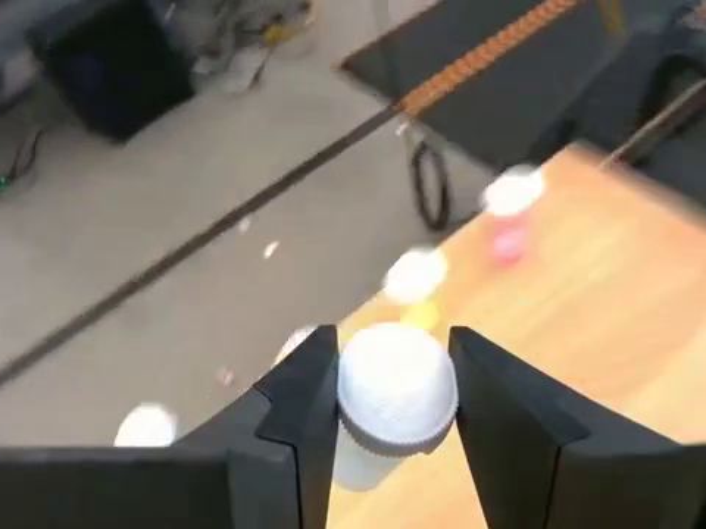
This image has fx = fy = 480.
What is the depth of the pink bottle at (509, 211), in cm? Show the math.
True span ≈ 2.8 cm
Edge pixels: (483, 204), (527, 217)
Span in the image = √((527 − 483)² + (217 − 204)²) = 46 px
Distance = focal length × true span ÷ span in the image = 480 × 2.8 ÷ 46 = 29.2 cm
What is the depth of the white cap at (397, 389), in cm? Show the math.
True span ≈ 2.6 cm
Edge pixels: (397, 324), (397, 456)
Span in the image = 456 − 324 = 132 px
Distance = focal length × true span ÷ span in the image = 480 × 2.6 ÷ 132 = 9.5 cm
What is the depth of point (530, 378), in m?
0.077
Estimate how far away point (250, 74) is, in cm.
229.6
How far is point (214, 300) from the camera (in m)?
1.611
